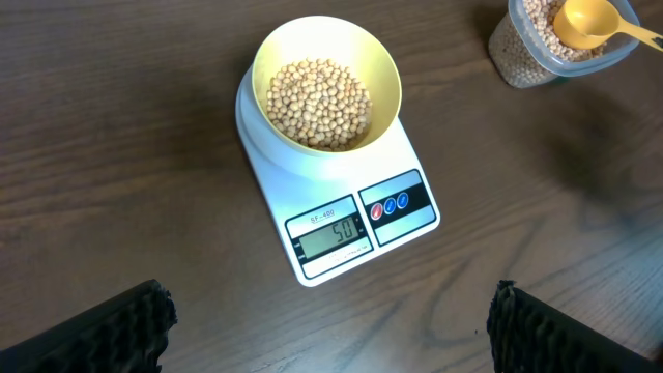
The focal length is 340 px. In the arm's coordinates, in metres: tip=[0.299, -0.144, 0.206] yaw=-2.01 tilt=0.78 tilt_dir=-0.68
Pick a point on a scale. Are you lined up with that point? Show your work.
Scale: pixel (356, 224)
Where the gripper would land if lowered straight down: (276, 294)
Gap right in the picture ≈ 0.067 m
Gap up in the picture ≈ 0.061 m
Picture right, in the arm's axes = (cos(yaw), sin(yaw)) = (cos(-2.01), sin(-2.01)) = (-0.425, -0.905)
Picture up, in the arm's axes = (-sin(yaw), cos(yaw)) = (0.905, -0.425)
Move = gap right · picture right + gap up · picture up = 0.067 · (-0.425, -0.905) + 0.061 · (0.905, -0.425) = (0.027, -0.087) m
Target = tip + move = (0.299, -0.144) + (0.027, -0.087) = (0.326, -0.231) m
Length of the move = √(0.027² + (-0.087)²) = 0.091 m
Lined up (within 0.02 m)? 0.091 ≥ 0.02, so no
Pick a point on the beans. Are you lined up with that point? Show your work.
Beans: pixel (318, 102)
Where the gripper would land if lowered straight down: (276, 294)
Gap right in the picture ≈ 0.023 m
Gap up in the picture ≈ 0.161 m
Picture right, in the arm's axes = (cos(yaw), sin(yaw)) = (cos(-2.01), sin(-2.01)) = (-0.425, -0.905)
Picture up, in the arm's axes = (-sin(yaw), cos(yaw)) = (0.905, -0.425)
Move = gap right · picture right + gap up · picture up = 0.023 · (-0.425, -0.905) + 0.161 · (0.905, -0.425) = (0.136, -0.089) m
Target = tip + move = (0.299, -0.144) + (0.136, -0.089) = (0.435, -0.233) m
Length of the move = √(0.136² + (-0.089)²) = 0.163 m
Lined up (within 0.02 m)? 0.163 ≥ 0.02, so no
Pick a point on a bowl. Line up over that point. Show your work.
Bowl: pixel (385, 77)
Where the gripper would land if lowered straight down: (276, 294)
Gap right in the picture ≈ 0.077 m
Gap up in the picture ≈ 0.179 m
Picture right, in the arm's axes = (cos(yaw), sin(yaw)) = (cos(-2.01), sin(-2.01)) = (-0.425, -0.905)
Picture up, in the arm's axes = (-sin(yaw), cos(yaw)) = (0.905, -0.425)
Move = gap right · picture right + gap up · picture up = 0.077 · (-0.425, -0.905) + 0.179 · (0.905, -0.425) = (0.129, -0.146) m
Target = tip + move = (0.299, -0.144) + (0.129, -0.146) = (0.428, -0.290) m
Length of the move = √(0.129² + (-0.146)²) = 0.195 m
Lined up already (within 0.02 m)? 0.195 ≥ 0.02, so no
